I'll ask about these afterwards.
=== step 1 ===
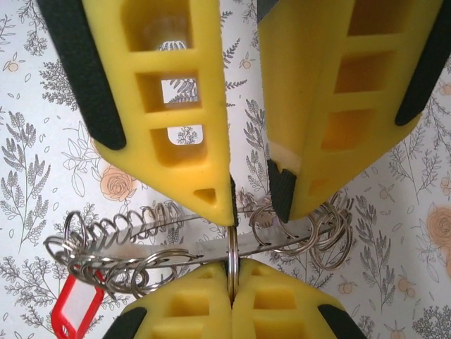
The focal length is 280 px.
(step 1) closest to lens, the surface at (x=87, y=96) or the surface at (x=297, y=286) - The surface at (x=87, y=96)
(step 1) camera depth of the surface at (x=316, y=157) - 6.2 centimetres
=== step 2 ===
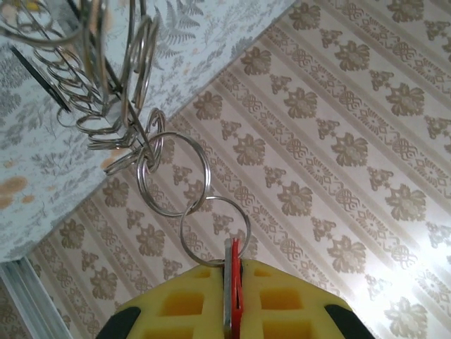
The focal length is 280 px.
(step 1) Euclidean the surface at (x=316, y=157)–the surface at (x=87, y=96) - 4.8 centimetres
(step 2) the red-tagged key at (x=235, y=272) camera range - 7.3 centimetres
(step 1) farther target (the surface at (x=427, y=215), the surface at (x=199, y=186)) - The surface at (x=427, y=215)
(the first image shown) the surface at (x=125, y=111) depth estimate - 5.0 centimetres
